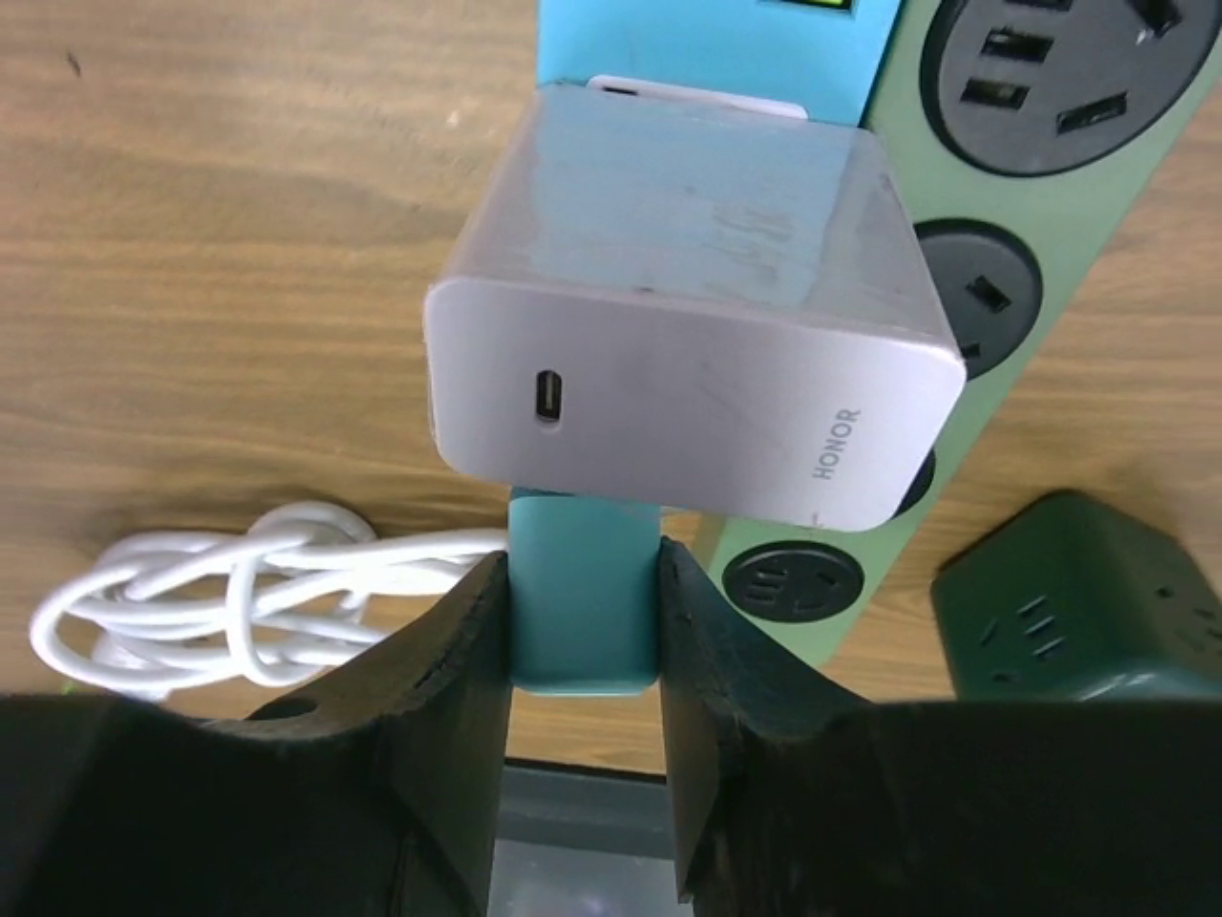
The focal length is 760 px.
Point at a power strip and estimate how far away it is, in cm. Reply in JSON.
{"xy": [1016, 218], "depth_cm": 12.2}
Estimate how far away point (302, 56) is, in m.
0.143
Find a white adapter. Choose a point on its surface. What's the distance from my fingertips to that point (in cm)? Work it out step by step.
Where the fingertips would meet: pixel (588, 561), depth ≈ 14.9 cm
White adapter: pixel (684, 310), depth ≈ 7.8 cm
Ahead = object depth − fingertip depth = 7.8 − 14.9 = -7.1 cm
Right of the fingertips ≈ 1.2 cm
Down from the fingertips ≈ -3.5 cm
Total distance = √(ahead² + right² + down²) = √((-7.1)² + 1.2² + (-3.5)²) = 8.0 cm
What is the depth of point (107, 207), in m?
0.171
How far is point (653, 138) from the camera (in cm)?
10.6
